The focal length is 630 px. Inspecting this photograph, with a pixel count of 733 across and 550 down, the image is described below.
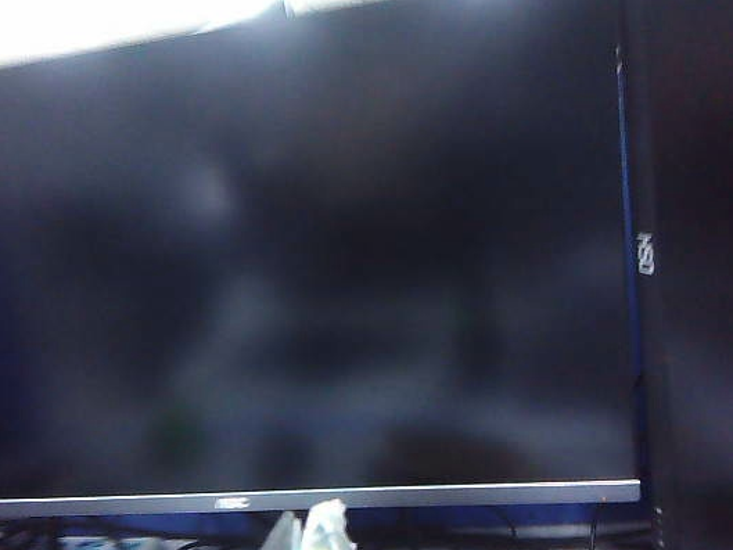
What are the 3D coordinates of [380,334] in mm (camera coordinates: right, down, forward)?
(10, 44, 464)

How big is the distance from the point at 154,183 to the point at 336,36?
173 millimetres

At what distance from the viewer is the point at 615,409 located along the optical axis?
450 millimetres

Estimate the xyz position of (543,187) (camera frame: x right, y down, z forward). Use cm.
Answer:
(12.2, -6.0, 43.6)

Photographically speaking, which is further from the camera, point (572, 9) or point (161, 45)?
point (161, 45)

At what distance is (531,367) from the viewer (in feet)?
1.488

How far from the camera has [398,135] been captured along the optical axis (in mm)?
444

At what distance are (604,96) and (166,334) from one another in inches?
14.17

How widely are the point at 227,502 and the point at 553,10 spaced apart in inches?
17.21

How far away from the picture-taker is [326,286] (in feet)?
1.527

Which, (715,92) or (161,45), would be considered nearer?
(715,92)

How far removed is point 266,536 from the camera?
0.615 meters

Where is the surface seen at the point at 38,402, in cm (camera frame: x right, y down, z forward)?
(-26.9, 10.5, 51.7)

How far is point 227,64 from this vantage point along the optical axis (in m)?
0.454

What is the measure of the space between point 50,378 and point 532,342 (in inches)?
15.00

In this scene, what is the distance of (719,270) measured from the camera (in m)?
0.419

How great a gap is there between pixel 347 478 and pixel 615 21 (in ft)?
1.240

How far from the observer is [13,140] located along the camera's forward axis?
486 mm

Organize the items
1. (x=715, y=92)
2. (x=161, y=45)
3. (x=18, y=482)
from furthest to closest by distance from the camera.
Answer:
1. (x=18, y=482)
2. (x=161, y=45)
3. (x=715, y=92)

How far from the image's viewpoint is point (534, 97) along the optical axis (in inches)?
16.89

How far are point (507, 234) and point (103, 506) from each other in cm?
39.8

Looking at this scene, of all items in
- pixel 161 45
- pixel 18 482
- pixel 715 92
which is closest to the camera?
pixel 715 92
